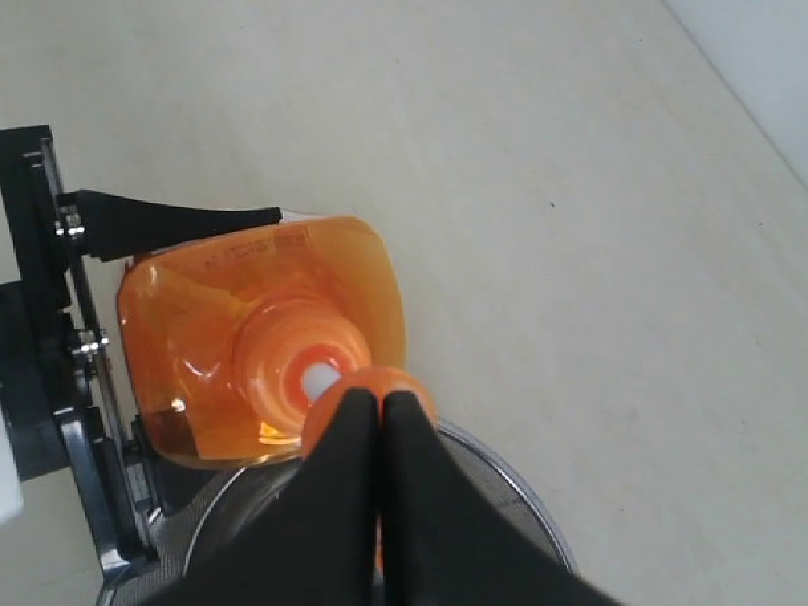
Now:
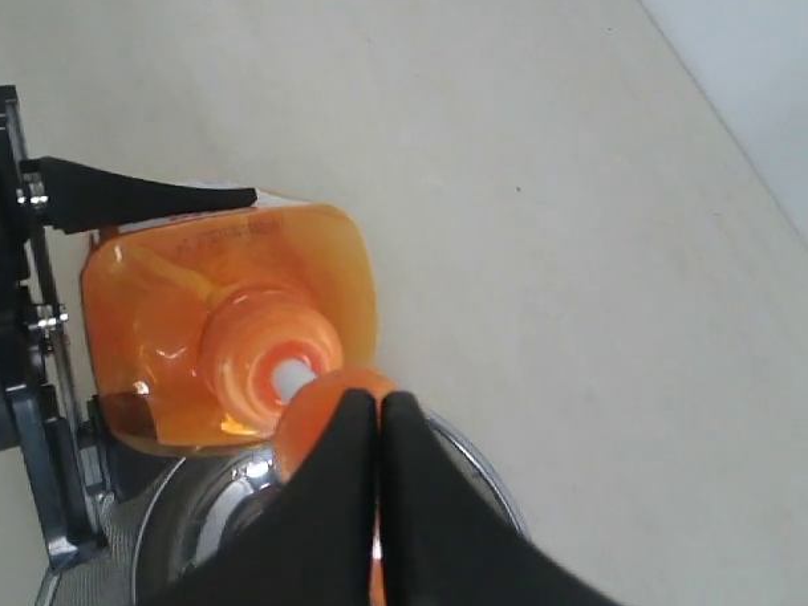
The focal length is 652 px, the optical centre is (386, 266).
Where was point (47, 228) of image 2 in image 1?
[84, 257]
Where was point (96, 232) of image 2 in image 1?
[130, 258]
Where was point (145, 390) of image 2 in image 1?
[182, 407]
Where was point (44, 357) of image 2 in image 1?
[88, 380]
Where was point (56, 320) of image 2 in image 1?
[98, 344]
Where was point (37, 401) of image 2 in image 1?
[84, 422]
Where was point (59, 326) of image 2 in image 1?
[101, 350]
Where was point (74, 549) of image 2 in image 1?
[127, 564]
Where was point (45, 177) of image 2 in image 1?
[81, 208]
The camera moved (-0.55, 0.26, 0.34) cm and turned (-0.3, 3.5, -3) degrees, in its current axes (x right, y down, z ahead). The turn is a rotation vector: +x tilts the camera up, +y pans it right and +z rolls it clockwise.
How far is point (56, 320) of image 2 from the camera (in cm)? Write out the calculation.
Same point in image 1: (98, 344)
Lens distortion: small
Corrected for the turn = (98, 344) rotated by (0.3, -3.5, 3) degrees = (45, 326)
Shift in x = 45 − 56 = -11 px
Pixels from centre = 45 − 386 = -341 px
Depth = (focal length × move right − pixels from centre × move ahead) ÷ shift = (652 × (-0.55) − (-341) × 0.34) ÷ (-11) = (-358.6 − (-115.94)) ÷ (-11) = -242.66 ÷ (-11) = 22.1 cm
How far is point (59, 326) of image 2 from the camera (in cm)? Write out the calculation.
Same point in image 1: (101, 350)
Lens distortion: small
Corrected for the turn = (101, 350) rotated by (0.3, -3.5, 3) degrees = (48, 332)
Shift in x = 48 − 59 = -11 px
Pixels from centre = 48 − 386 = -338 px
Depth = (focal length × move right − pixels from centre × move ahead) ÷ shift = (652 × (-0.55) − (-338) × 0.34) ÷ (-11) = (-358.6 − (-114.92)) ÷ (-11) = -243.68 ÷ (-11) = 22.2 cm
